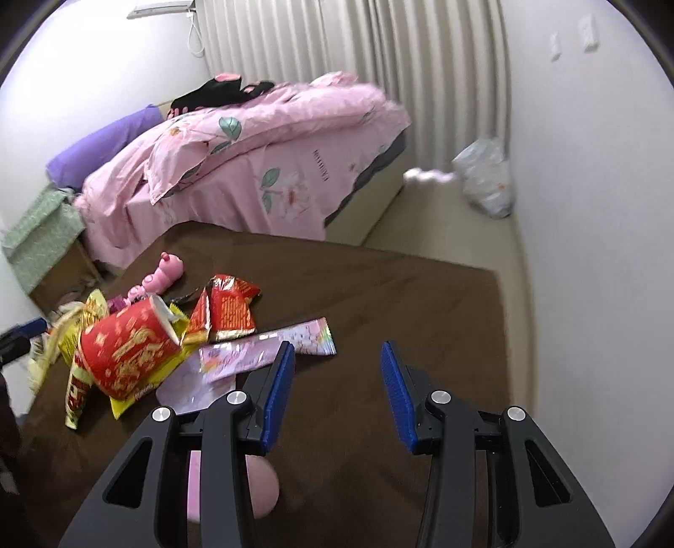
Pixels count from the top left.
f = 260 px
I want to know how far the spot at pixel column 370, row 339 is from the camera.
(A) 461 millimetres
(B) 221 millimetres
B
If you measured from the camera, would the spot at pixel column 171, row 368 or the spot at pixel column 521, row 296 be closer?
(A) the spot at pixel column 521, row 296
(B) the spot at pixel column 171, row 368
B
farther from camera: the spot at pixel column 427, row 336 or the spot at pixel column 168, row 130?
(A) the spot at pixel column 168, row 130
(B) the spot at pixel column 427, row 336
A
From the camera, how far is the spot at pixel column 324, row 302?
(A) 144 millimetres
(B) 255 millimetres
B
